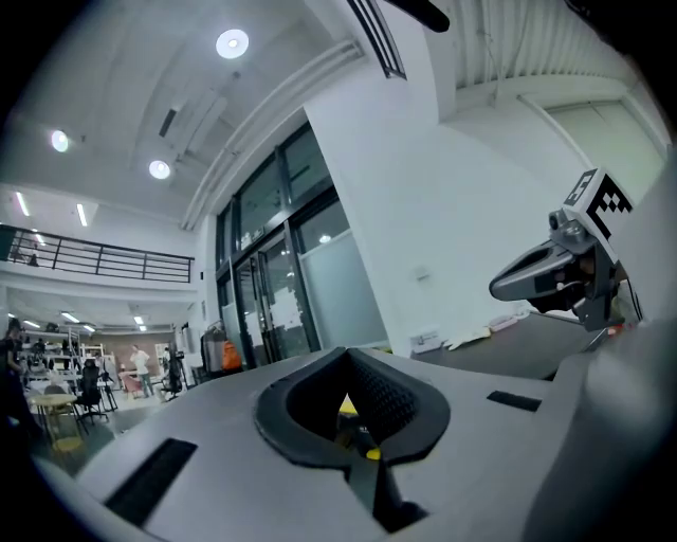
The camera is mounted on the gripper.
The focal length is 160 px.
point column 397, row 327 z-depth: 106 centimetres.
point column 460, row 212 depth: 93 centimetres.
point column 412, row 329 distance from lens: 102 centimetres.
